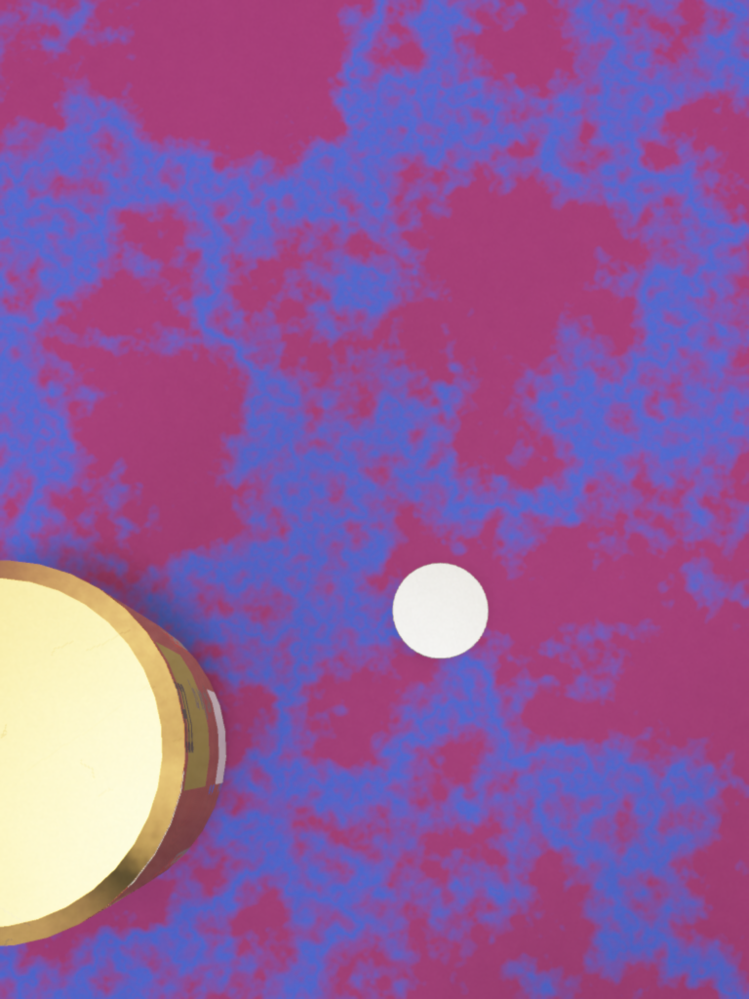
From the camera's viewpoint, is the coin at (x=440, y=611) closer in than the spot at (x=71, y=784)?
no
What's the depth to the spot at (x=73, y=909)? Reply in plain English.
It's roughly 32.7cm from the lens.
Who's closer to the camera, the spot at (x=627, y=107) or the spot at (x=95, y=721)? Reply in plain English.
The spot at (x=95, y=721) is in front.
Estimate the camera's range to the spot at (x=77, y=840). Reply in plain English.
Roughly 32.8cm from the viewpoint.
